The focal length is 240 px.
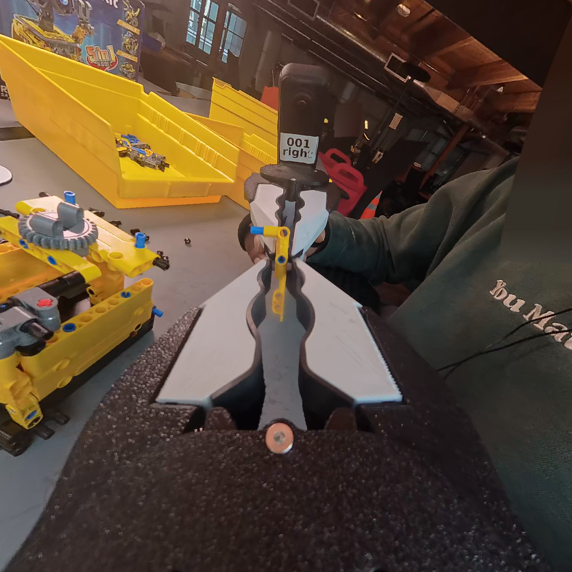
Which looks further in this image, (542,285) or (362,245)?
(362,245)

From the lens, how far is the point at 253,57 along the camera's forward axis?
4175 mm

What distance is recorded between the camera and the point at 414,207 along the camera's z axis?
0.407 metres

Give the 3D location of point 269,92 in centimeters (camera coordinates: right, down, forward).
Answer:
(-18.8, -219.2, 272.3)

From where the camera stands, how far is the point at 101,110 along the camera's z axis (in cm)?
45.3

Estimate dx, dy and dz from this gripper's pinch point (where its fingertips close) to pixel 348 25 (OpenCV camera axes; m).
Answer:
(1.125, -4.704, 4.193)

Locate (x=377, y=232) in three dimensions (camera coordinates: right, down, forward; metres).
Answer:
(0.157, -0.091, 0.413)

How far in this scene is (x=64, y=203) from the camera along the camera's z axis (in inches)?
4.76

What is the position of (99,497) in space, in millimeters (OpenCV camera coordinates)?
(-34, 39, 44)

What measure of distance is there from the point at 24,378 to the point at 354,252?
0.375 meters

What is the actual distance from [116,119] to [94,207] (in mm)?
305

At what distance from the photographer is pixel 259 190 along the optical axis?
0.711ft

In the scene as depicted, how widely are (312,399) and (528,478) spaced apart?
0.196 meters

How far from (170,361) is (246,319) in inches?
1.12

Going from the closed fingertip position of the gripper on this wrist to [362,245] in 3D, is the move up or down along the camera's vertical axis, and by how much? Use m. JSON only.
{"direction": "up", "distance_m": 0.052}

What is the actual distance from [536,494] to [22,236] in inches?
12.78

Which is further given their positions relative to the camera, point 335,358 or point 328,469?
point 335,358

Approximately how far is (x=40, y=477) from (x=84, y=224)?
13.4 cm

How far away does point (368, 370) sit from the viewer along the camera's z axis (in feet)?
0.235

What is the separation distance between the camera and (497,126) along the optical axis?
4743 millimetres

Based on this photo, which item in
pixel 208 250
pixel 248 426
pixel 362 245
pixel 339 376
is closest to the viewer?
pixel 339 376

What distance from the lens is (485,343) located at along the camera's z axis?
221 mm

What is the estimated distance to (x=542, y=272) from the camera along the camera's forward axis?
20.9cm

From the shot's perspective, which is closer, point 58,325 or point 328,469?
point 328,469

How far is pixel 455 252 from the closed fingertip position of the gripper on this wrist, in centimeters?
24.5

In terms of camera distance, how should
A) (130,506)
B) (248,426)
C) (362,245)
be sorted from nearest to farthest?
(130,506) → (248,426) → (362,245)

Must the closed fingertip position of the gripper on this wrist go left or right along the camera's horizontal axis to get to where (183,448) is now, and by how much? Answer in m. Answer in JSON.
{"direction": "left", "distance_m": 0.021}
